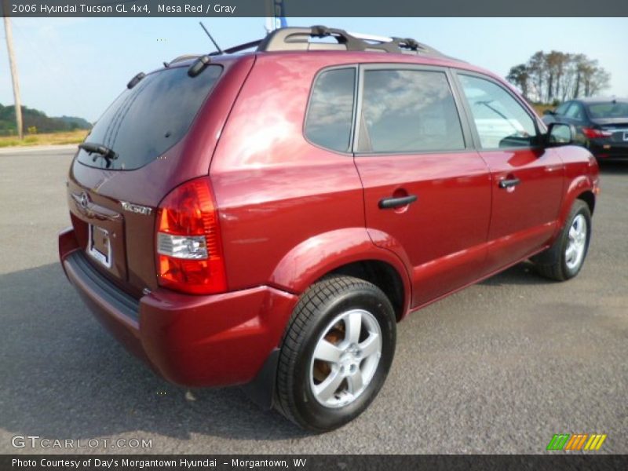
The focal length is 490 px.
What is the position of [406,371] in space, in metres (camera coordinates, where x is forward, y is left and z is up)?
(2.90, -0.55, -0.81)

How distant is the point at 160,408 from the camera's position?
101 inches

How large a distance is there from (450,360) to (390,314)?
0.76 meters

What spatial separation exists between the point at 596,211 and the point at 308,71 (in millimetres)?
6177

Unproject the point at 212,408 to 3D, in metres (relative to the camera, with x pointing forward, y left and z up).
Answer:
(2.56, 0.53, -0.91)

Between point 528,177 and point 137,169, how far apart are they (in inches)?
101

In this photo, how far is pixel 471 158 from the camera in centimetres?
298

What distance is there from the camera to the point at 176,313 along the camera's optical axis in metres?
1.89

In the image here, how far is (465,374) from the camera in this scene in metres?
2.85

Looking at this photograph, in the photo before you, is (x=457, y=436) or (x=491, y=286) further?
(x=491, y=286)

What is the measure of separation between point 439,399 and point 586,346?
47.6 inches

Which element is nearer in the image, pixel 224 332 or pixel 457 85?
pixel 224 332

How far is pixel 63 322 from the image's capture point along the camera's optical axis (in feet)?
11.6

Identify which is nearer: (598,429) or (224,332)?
(224,332)

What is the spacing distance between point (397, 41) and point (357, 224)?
135cm

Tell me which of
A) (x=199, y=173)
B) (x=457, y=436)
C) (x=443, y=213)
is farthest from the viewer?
(x=443, y=213)

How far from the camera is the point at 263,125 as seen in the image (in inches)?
83.3

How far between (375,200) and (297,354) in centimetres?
82

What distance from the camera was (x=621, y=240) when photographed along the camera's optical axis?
5559 millimetres

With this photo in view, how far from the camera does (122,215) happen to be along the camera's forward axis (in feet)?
7.06

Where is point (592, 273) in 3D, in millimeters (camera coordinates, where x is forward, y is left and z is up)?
(4523, -2569, -351)

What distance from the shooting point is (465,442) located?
2.27 meters

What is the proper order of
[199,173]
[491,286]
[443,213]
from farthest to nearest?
1. [491,286]
2. [443,213]
3. [199,173]
